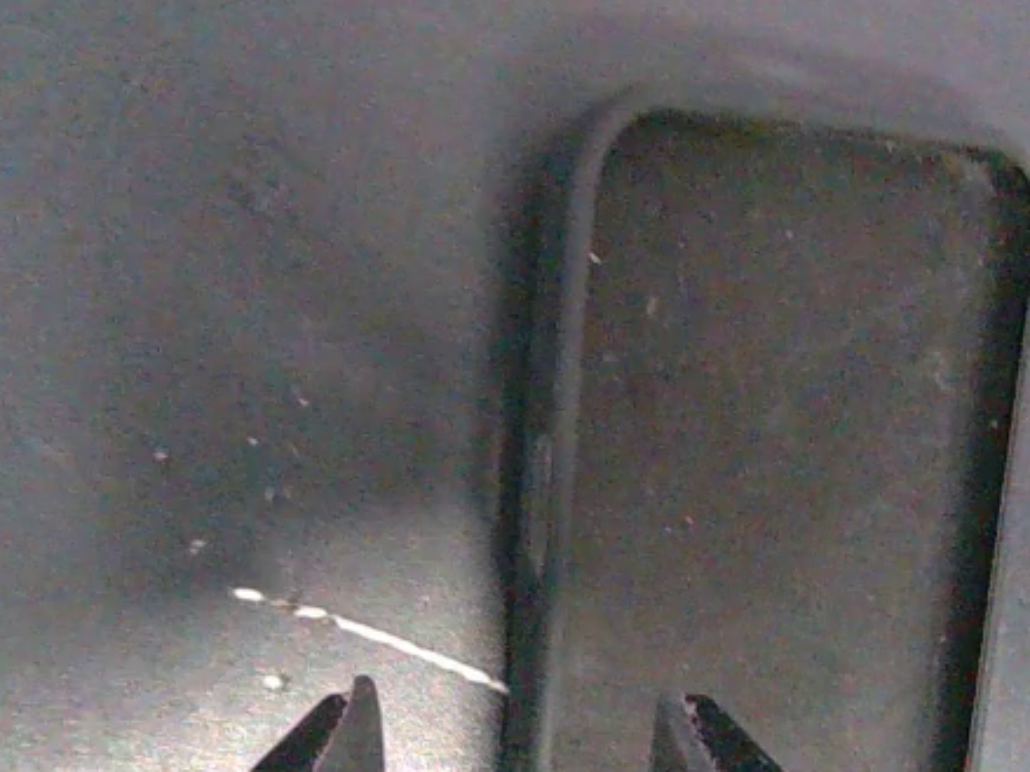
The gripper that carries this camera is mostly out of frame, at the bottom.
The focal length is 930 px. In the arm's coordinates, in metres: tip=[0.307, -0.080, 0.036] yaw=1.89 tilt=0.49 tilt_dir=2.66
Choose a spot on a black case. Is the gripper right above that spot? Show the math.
Black case: pixel (766, 512)
Going straight down, the gripper lands at: (437, 645)
Offset right in the picture ≈ 0.050 m
Offset up in the picture ≈ 0.015 m
Picture right, in the arm's axes = (cos(yaw), sin(yaw)) = (cos(1.89), sin(1.89)) = (-0.314, 0.949)
Picture up, in the arm's axes = (-sin(yaw), cos(yaw)) = (-0.949, -0.314)
Move = offset right × picture right + offset up × picture up = 0.050 × (-0.314, 0.949) + 0.015 × (-0.949, -0.314) = (-0.030, 0.043) m
New position = tip + move = (0.307, -0.080) + (-0.030, 0.043) = (0.277, -0.037) m
Distance to move = √((-0.030)² + 0.043²) = 0.052 m
Lined up (within 0.02 m)? 0.052 ≥ 0.02, so no
